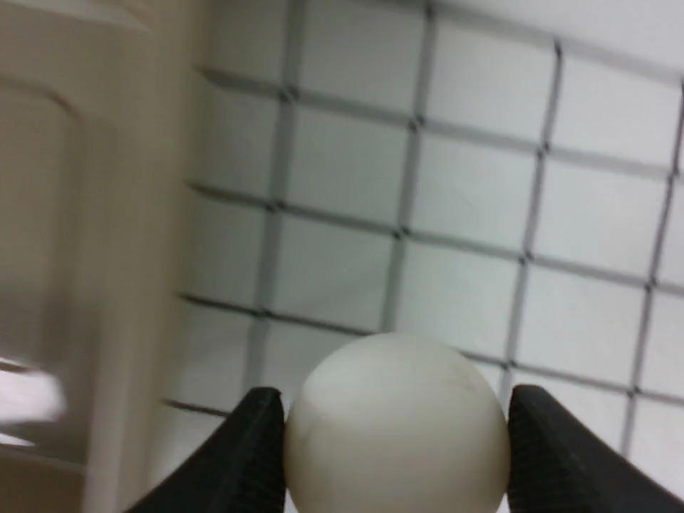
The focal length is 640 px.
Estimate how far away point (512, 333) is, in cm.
22.6
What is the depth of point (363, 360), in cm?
10.6
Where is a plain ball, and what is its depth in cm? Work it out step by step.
Pixel: (398, 446)
Edges: (286, 423), (505, 423)
Apparent size = 505 - 286 = 219 px
True size ~ 3.6 cm
Depth = focal length * true size / apparent size = 640 * 3.6 / 219 = 10.5 cm
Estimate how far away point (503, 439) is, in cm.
10.4
